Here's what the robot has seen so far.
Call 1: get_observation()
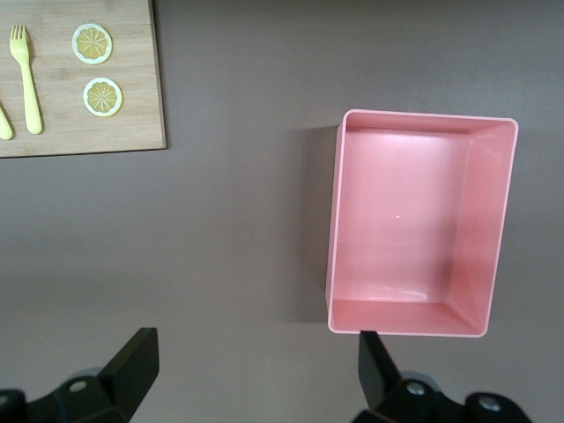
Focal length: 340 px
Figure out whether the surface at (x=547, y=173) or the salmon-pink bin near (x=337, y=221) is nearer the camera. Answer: The salmon-pink bin near (x=337, y=221) is nearer the lens.
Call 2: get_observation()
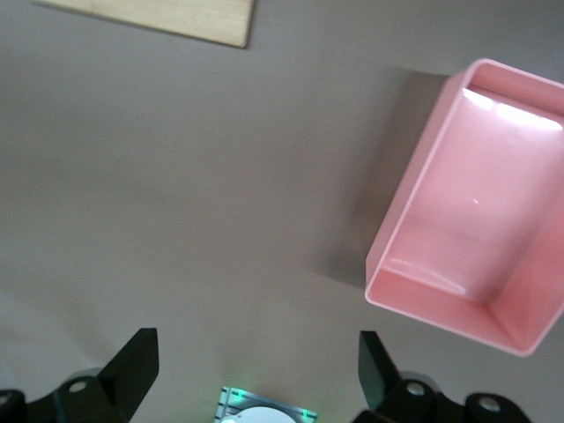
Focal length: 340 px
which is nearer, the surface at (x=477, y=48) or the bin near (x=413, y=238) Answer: It looks like the surface at (x=477, y=48) is nearer.
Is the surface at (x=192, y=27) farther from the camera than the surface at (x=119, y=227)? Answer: No
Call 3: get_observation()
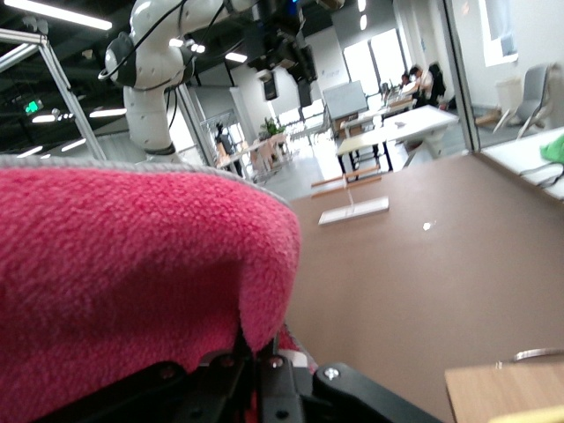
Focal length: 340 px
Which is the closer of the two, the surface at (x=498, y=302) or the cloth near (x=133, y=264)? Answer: The cloth near (x=133, y=264).
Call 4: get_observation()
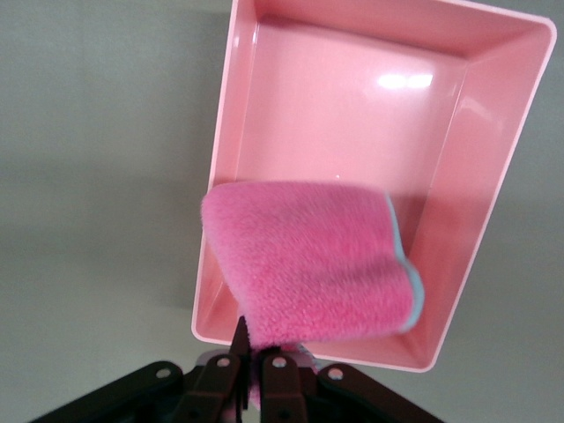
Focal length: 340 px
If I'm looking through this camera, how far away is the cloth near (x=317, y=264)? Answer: It's 145 millimetres away.
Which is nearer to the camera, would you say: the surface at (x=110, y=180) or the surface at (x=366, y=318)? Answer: The surface at (x=366, y=318) is nearer the lens.
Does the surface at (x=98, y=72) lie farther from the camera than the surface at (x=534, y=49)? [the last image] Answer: Yes
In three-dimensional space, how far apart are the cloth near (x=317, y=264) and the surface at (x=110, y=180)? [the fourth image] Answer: 317 millimetres
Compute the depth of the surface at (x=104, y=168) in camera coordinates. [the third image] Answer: It's roughly 115 millimetres from the lens.
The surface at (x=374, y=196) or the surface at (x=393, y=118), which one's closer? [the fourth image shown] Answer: The surface at (x=374, y=196), it seems.
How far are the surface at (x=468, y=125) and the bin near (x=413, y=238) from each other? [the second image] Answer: Around 180 millimetres, point to point.
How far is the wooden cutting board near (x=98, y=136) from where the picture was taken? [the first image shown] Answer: About 540 millimetres from the camera.
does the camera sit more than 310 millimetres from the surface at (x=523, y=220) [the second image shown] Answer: Yes
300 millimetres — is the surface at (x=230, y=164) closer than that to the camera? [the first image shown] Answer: No
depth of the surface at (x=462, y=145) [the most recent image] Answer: That's 343 millimetres.
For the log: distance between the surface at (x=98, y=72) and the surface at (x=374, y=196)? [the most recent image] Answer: Estimated: 324 millimetres.
